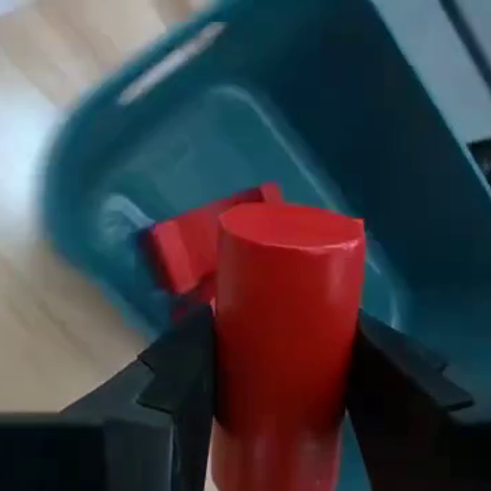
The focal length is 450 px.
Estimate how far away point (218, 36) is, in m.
0.17
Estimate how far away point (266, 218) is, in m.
0.09
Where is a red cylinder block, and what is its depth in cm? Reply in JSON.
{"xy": [291, 261], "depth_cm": 7.5}
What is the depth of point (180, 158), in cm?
21.1
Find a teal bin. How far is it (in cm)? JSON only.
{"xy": [276, 96], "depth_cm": 22.3}
